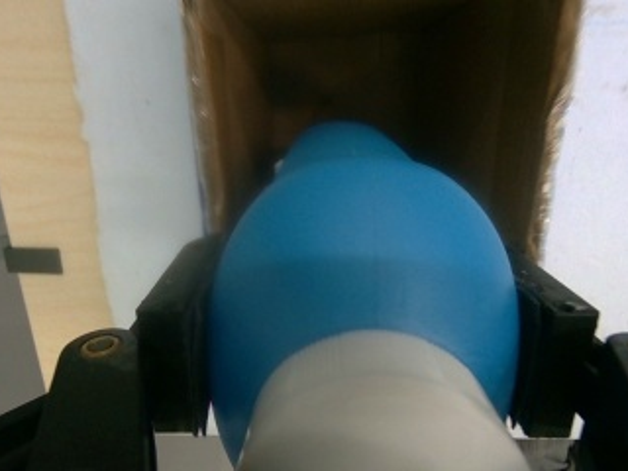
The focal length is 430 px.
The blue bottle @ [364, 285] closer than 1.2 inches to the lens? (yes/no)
No.
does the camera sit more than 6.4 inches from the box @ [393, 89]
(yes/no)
Yes.
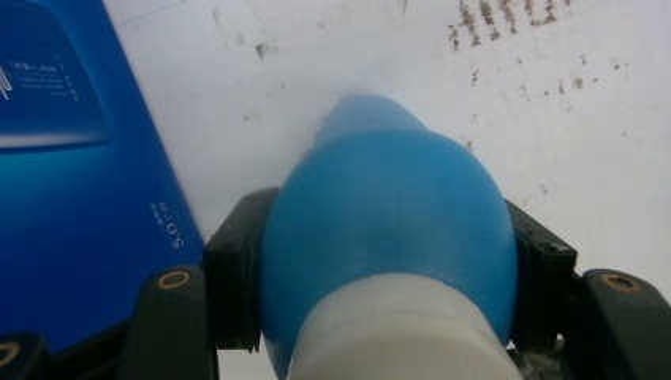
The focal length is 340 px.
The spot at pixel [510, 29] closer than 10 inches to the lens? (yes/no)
Yes.
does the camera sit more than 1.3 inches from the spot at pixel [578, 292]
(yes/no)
Yes.
